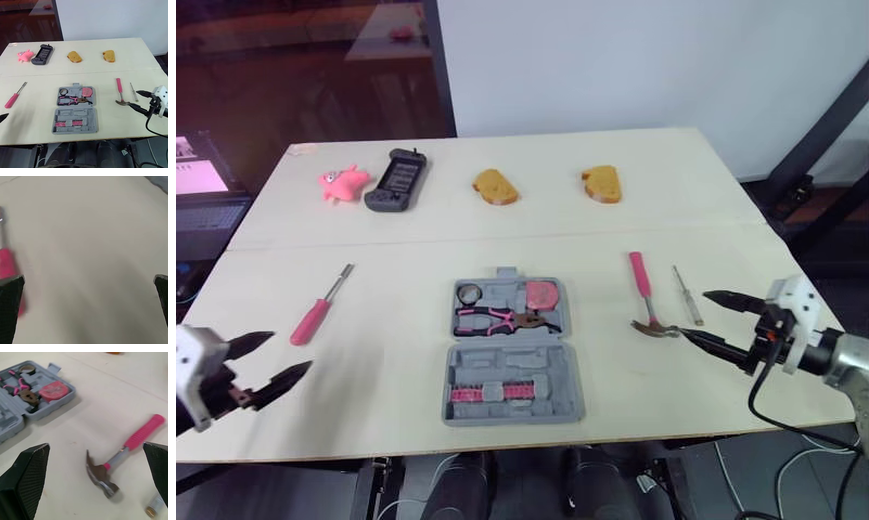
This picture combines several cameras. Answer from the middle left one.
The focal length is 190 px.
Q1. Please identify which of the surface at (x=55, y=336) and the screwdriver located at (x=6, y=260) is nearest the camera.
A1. the surface at (x=55, y=336)

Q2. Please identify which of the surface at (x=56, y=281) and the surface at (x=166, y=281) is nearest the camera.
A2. the surface at (x=166, y=281)

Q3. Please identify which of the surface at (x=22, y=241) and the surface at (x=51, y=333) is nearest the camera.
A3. the surface at (x=51, y=333)

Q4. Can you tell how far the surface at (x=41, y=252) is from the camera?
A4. 232 mm

